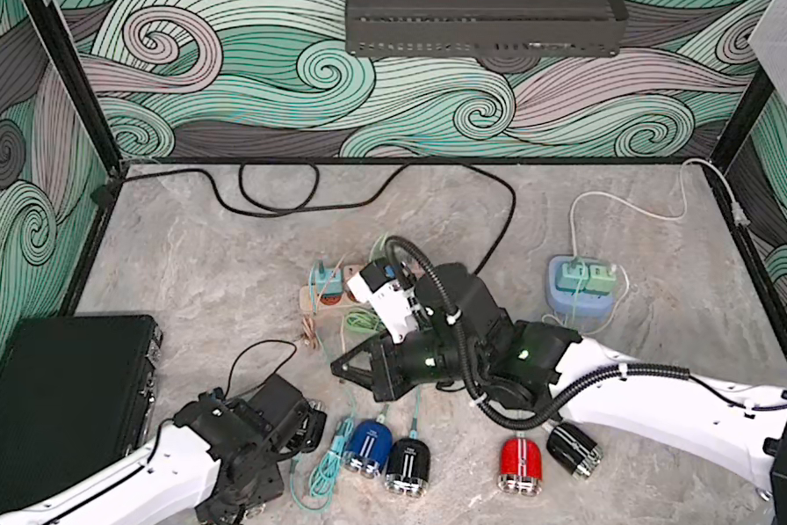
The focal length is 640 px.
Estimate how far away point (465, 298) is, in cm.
59.1
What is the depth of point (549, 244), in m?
1.115
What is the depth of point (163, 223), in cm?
114.5
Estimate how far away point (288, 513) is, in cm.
82.9
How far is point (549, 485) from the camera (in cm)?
85.0
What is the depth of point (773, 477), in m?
0.449
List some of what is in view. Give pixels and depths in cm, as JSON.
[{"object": "black power strip cable", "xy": [283, 188], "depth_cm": 120.3}, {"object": "black electric shaver", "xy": [409, 467], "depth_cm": 83.5}, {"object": "white power strip cable", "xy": [742, 217], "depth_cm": 118.9}]
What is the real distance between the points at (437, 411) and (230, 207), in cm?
52.5
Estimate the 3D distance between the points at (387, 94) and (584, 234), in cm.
42.9
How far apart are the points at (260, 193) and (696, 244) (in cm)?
78.4
